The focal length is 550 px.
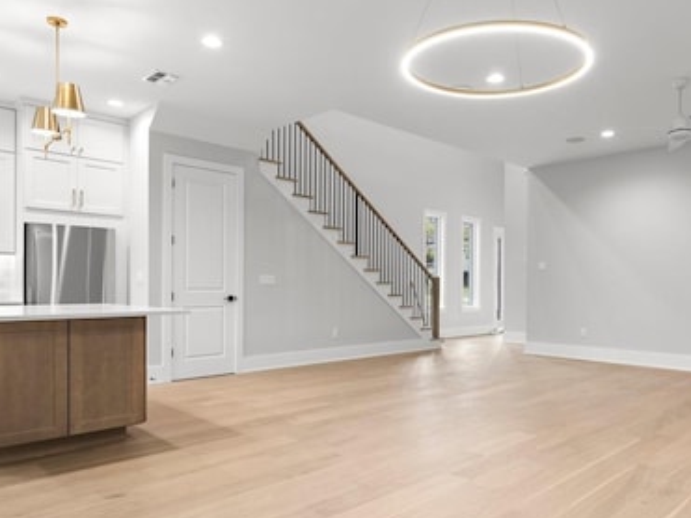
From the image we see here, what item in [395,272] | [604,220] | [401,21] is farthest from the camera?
[395,272]

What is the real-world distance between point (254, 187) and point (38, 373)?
407 cm

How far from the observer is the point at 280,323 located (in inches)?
298

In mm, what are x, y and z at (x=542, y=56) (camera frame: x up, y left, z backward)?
(1720, -1701, -4590)

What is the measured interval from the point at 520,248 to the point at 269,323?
221 inches

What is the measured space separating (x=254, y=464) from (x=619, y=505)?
83.3 inches

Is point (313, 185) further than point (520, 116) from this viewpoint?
Yes

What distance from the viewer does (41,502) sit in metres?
3.00

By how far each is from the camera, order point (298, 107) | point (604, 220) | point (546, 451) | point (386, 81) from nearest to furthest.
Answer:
point (546, 451) → point (386, 81) → point (298, 107) → point (604, 220)

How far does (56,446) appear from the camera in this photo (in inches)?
156

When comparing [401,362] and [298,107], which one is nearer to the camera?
[298,107]

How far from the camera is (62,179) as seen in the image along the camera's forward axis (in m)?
6.57

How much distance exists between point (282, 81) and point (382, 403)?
320 cm

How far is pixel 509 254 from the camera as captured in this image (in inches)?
425

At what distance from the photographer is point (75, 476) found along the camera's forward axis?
11.1 ft

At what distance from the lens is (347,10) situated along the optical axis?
3.99 meters

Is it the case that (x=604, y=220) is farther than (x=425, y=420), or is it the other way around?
(x=604, y=220)

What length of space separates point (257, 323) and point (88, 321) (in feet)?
11.3

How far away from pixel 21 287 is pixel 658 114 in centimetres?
726

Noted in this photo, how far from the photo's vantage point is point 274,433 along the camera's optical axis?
4.15 meters

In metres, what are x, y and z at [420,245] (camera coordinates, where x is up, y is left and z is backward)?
(0.27, -1.54, -10.93)

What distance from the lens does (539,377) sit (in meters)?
6.30

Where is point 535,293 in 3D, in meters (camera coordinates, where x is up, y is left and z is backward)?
(-0.57, -3.11, -8.59)
